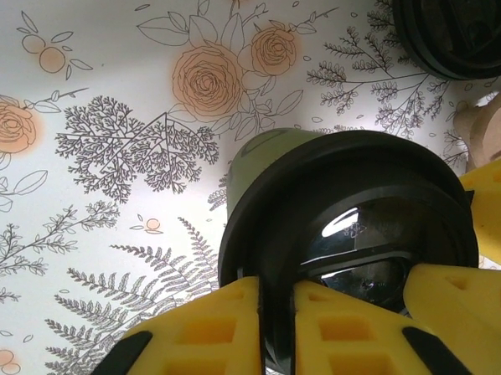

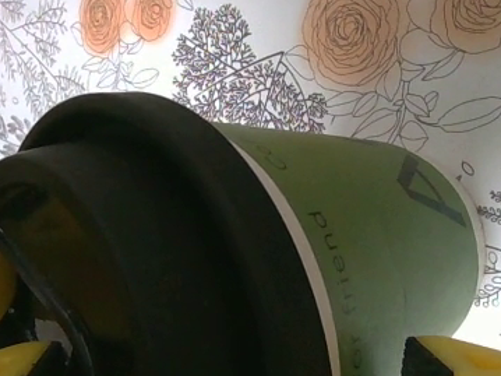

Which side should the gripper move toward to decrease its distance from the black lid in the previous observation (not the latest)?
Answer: Right.
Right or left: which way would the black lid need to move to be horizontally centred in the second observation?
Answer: Right.
